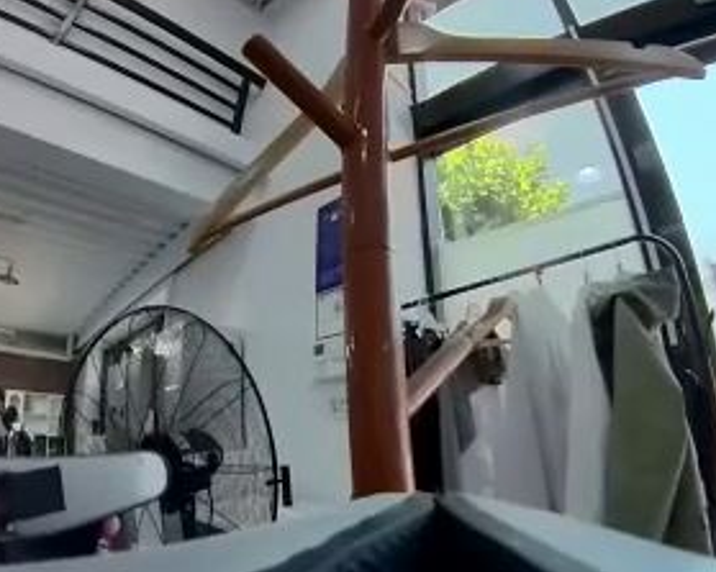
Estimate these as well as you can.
what is distance between the pole @ (375, 291) and pixel (132, 24)
A) 6.42 m
B) 3.16 m
Answer: B) 3.16 m
Let me know how far beyond the pole @ (375, 291) pixel (132, 24) sits along the viewing direction.
A) 4.42 m
B) 2.08 m
C) 19.88 m
D) 9.37 m
Answer: B) 2.08 m
Is it the case that pixel (168, 183) is closer to the camera than pixel (183, 280)?
A) Yes
B) No
Answer: A) Yes
Estimate the distance between the camera and pixel (288, 185).
A) 3.31 m
B) 2.20 m
C) 1.47 m
Answer: B) 2.20 m
How far away does pixel (604, 227) sit from the point where this was shot?
A) 0.60 m
B) 2.69 m
C) 0.28 m
D) 1.27 m
Answer: D) 1.27 m
For this image, determine the depth of pixel (78, 324).
A) 1.35 m
B) 3.30 m
C) 2.11 m
D) 5.17 m
Answer: D) 5.17 m
What depth does the camera see pixel (193, 85) at?
A) 1.63 m
B) 2.54 m
Answer: B) 2.54 m
